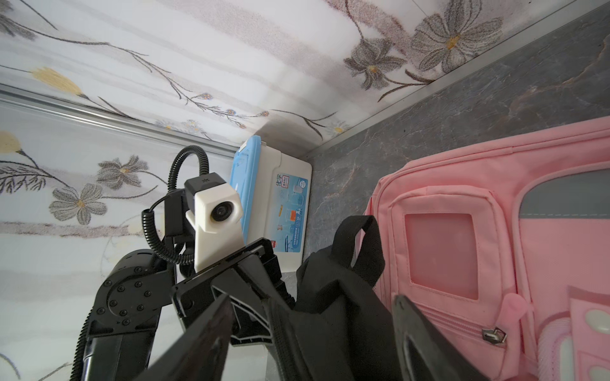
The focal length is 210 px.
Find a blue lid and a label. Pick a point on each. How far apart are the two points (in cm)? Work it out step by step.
Blue lid: pixel (244, 171), depth ≈ 53.1 cm
Label: pixel (289, 189), depth ≈ 56.9 cm
Gap across the image ≈ 11.6 cm
Depth gap = 56.9 - 53.1 = 3.8 cm
Total distance = √(gap across the image² + depth gap²) = √(11.6² + 3.8²) = 12.2 cm
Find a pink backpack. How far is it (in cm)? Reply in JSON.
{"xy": [492, 215], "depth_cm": 18.7}
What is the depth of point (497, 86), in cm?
24.9
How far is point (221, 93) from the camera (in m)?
0.46
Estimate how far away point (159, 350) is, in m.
0.58
